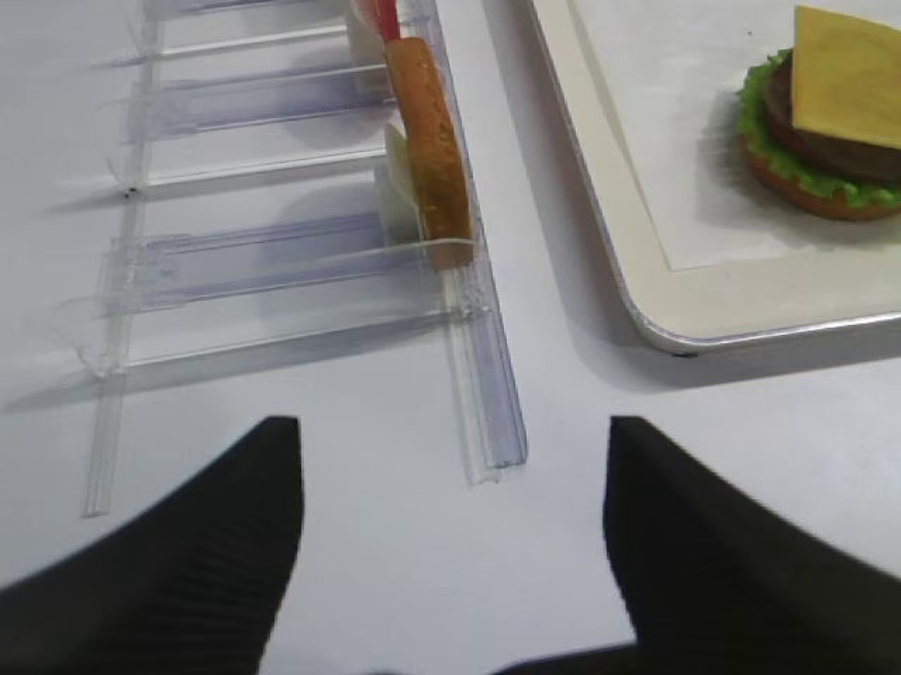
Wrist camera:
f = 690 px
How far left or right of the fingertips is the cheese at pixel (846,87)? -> right 18.2 cm
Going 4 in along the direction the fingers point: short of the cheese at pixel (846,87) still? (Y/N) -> Y
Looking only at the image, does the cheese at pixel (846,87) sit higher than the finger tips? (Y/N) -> Y
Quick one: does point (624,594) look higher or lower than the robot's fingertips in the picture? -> lower
